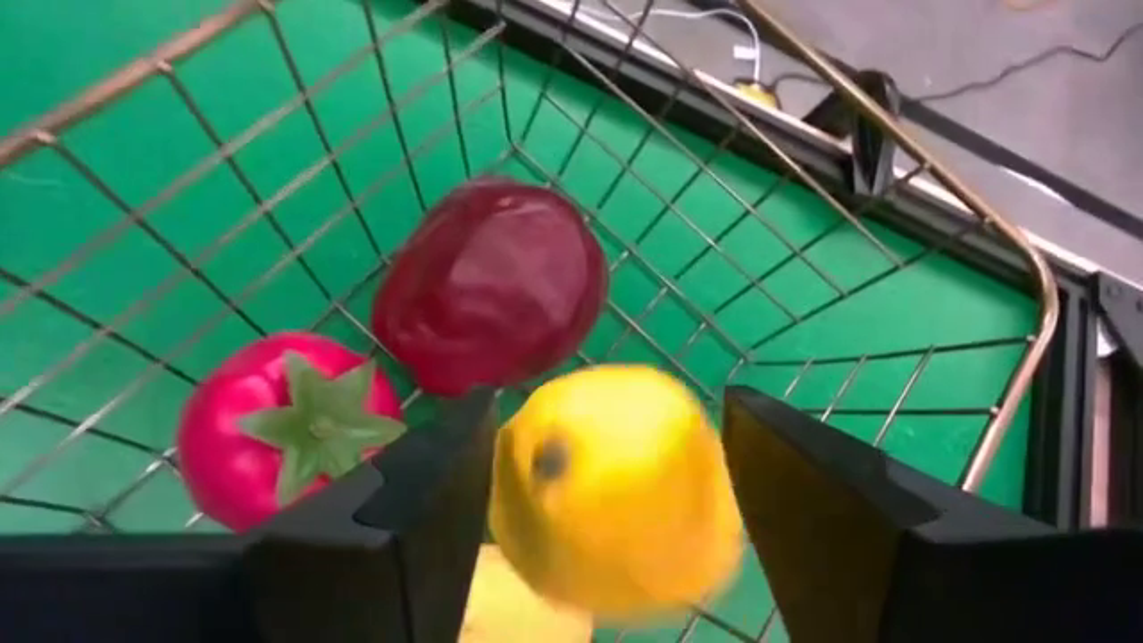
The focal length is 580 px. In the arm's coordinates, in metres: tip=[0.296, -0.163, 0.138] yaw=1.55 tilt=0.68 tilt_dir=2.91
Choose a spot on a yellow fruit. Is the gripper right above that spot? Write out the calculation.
Yellow fruit: at (608, 483)
Spot straight below the gripper: (624, 419)
Offset right in the picture ≈ -0.006 m
Offset up in the picture ≈ -0.011 m
Picture right, in the arm's axes = (cos(yaw), sin(yaw)) = (cos(1.55), sin(1.55)) = (0.021, 1.000)
Picture up, in the arm's axes = (-sin(yaw), cos(yaw)) = (-1.000, 0.021)
Move = offset right × picture right + offset up × picture up = -0.006 × (0.021, 1.000) + (-0.011) × (-1.000, 0.021) = (0.011, -0.006) m
Goal = tip + move = (0.296, -0.163) + (0.011, -0.006) = (0.307, -0.169) m
Distance to move = √(0.011² + (-0.006)²) = 0.013 m
Lined up (within 0.02 m)? 0.013 < 0.02, so yes
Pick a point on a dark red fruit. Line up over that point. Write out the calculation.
Dark red fruit: at (492, 284)
Spot straight below the gripper: (624, 419)
Offset right in the picture ≈ -0.023 m
Offset up in the picture ≈ 0.054 m
Picture right, in the arm's axes = (cos(yaw), sin(yaw)) = (cos(1.55), sin(1.55)) = (0.021, 1.000)
Picture up, in the arm's axes = (-sin(yaw), cos(yaw)) = (-1.000, 0.021)
Move = offset right × picture right + offset up × picture up = -0.023 × (0.021, 1.000) + 0.054 × (-1.000, 0.021) = (-0.054, -0.022) m
Goal = tip + move = (0.296, -0.163) + (-0.054, -0.022) = (0.242, -0.185) m
Distance to move = √((-0.054)² + (-0.022)²) = 0.058 m
Already lined up (within 0.02 m)? 0.058 ≥ 0.02, so no
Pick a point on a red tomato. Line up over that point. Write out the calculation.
Red tomato: at (286, 429)
Spot straight below the gripper: (624, 419)
Offset right in the picture ≈ -0.081 m
Offset up in the picture ≈ 0.005 m
Picture right, in the arm's axes = (cos(yaw), sin(yaw)) = (cos(1.55), sin(1.55)) = (0.021, 1.000)
Picture up, in the arm's axes = (-sin(yaw), cos(yaw)) = (-1.000, 0.021)
Move = offset right × picture right + offset up × picture up = -0.081 × (0.021, 1.000) + 0.005 × (-1.000, 0.021) = (-0.007, -0.081) m
Goal = tip + move = (0.296, -0.163) + (-0.007, -0.081) = (0.289, -0.244) m
Distance to move = √((-0.007)² + (-0.081)²) = 0.081 m
Already lined up (within 0.02 m)? 0.081 ≥ 0.02, so no
